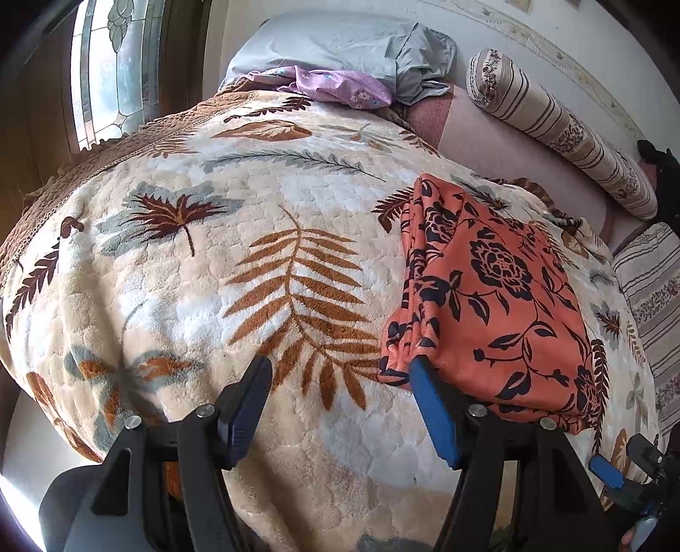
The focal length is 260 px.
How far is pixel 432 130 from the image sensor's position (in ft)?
1.76

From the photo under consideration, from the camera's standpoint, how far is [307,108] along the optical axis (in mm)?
492

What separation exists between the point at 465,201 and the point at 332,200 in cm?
15.2

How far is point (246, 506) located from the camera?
0.09 meters

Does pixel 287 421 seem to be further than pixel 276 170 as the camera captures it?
No

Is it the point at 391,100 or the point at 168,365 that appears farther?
the point at 391,100

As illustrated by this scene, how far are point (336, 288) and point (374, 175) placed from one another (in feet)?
0.76

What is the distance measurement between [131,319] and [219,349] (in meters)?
0.07

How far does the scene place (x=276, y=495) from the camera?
10.6 centimetres

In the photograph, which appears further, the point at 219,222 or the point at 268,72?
the point at 268,72

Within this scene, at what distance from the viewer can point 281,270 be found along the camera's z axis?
0.633ft

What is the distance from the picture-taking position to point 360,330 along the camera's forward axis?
0.18 meters

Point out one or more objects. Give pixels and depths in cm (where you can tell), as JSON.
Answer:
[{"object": "striped bolster", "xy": [560, 131]}, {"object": "leaf-patterned blanket", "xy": [255, 262], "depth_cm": 19.6}, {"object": "purple cloth", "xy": [340, 83], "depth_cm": 43.8}, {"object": "stained-glass window", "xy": [114, 71]}, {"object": "grey pillow", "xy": [340, 46]}]

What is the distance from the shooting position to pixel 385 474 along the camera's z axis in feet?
0.41

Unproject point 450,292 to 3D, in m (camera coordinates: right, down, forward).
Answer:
(0.074, 0.000, 0.163)

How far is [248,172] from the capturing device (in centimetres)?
28.4

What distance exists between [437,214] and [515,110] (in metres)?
0.52

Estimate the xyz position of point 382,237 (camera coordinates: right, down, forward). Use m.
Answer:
(0.045, -0.056, 0.262)
